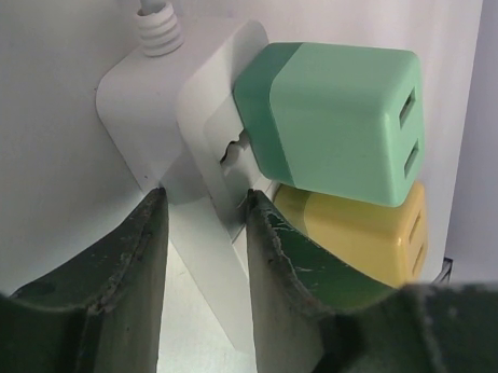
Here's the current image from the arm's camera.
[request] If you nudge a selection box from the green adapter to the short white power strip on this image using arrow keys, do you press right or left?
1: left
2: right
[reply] 1
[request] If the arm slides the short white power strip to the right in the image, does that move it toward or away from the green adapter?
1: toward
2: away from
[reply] 1
